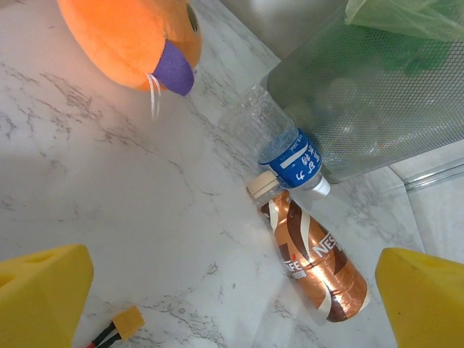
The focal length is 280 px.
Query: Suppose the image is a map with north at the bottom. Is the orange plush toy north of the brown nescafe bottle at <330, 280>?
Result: no
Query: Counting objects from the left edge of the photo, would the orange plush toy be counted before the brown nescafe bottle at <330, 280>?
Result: yes
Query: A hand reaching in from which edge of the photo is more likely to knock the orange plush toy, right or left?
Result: left
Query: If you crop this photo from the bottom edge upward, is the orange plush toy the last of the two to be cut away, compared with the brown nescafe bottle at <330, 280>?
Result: yes
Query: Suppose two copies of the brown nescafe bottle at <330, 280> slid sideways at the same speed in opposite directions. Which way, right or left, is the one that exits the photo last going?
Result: left
